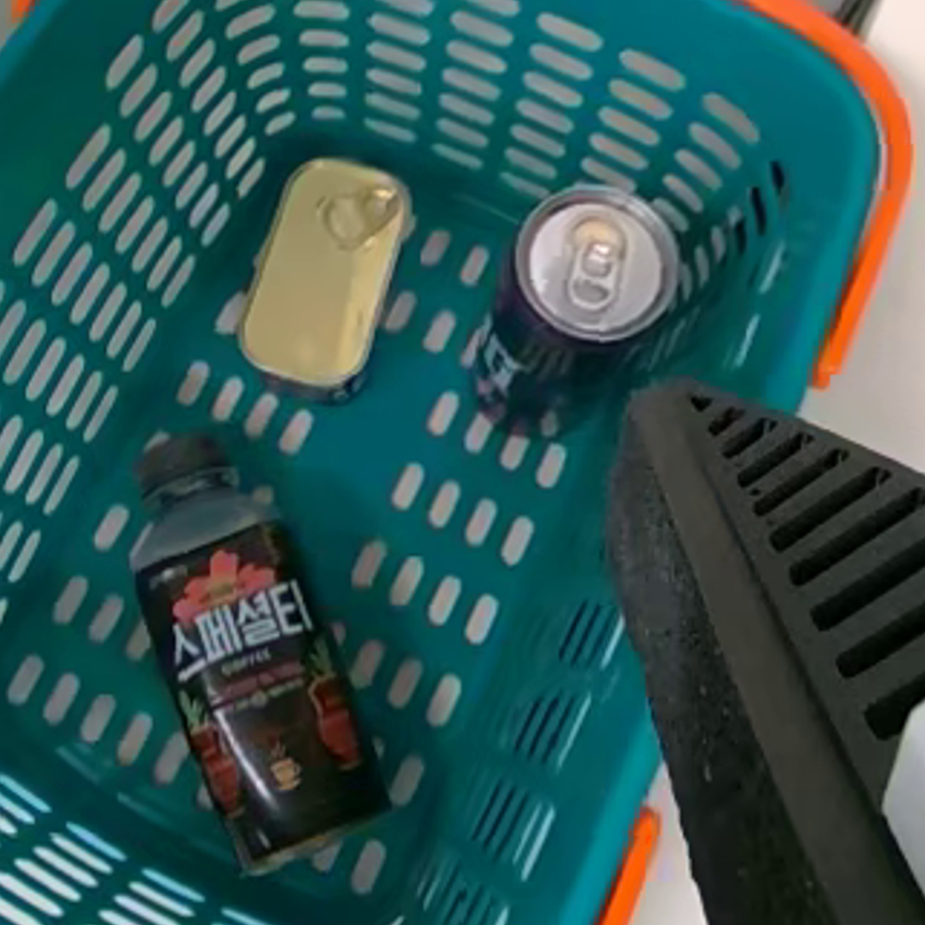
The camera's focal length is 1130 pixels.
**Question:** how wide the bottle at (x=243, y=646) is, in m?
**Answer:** ~0.059 metres.

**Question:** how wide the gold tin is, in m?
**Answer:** ~0.056 metres.

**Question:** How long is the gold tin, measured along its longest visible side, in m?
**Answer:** ~0.106 metres.

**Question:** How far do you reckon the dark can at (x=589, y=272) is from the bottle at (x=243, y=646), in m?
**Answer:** ~0.187 metres.

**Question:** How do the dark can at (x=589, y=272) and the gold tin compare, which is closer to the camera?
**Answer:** The dark can.

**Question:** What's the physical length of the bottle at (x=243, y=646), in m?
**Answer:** ~0.162 metres.

